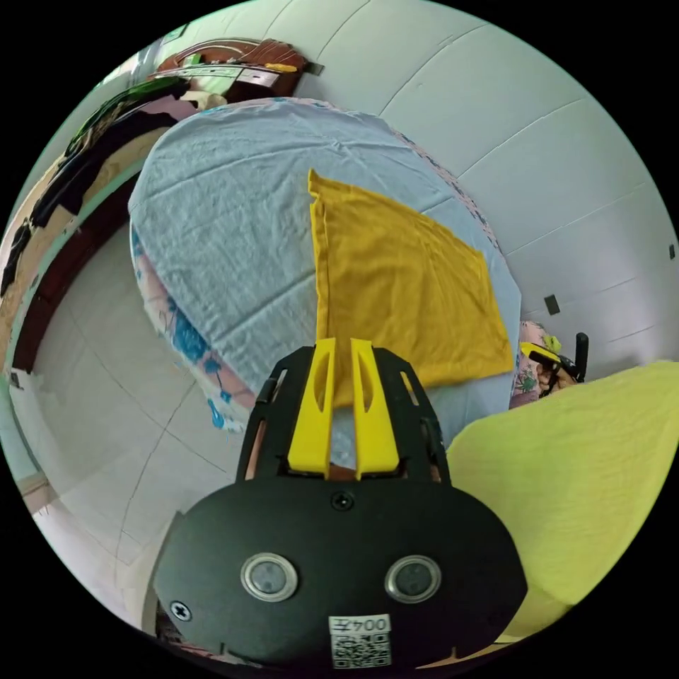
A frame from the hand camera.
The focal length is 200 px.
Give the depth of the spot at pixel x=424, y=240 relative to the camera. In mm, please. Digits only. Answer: 416
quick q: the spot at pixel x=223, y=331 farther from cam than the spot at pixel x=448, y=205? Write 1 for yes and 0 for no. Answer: 0
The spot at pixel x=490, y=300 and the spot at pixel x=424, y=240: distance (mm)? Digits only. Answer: 312
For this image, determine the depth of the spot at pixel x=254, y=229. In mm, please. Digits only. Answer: 249
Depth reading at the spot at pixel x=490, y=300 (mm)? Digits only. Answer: 519
